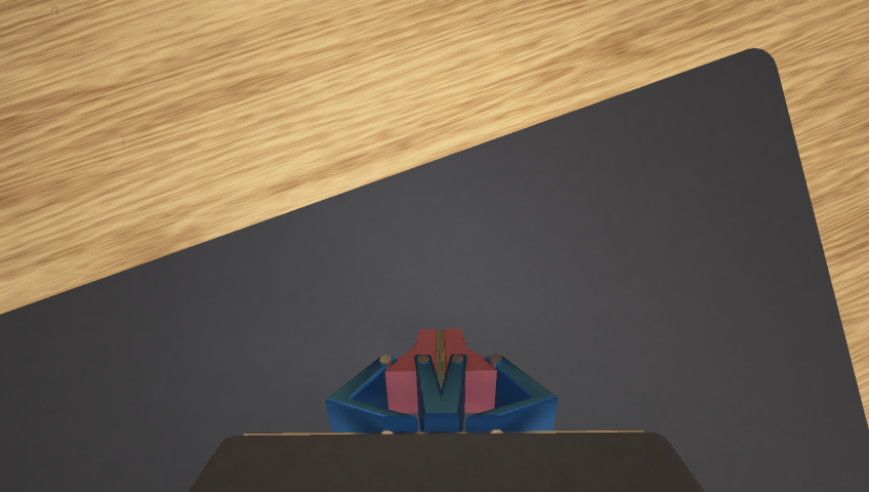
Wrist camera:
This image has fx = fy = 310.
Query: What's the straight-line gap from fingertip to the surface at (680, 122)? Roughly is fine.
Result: about 0.18 metres
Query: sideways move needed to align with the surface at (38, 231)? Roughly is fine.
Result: left: 0.19 metres
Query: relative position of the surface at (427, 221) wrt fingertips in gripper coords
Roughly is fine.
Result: left: 0.01 metres, then up: 0.05 metres, then forward: 0.03 metres
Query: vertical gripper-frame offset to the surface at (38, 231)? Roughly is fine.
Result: up: 0.05 metres
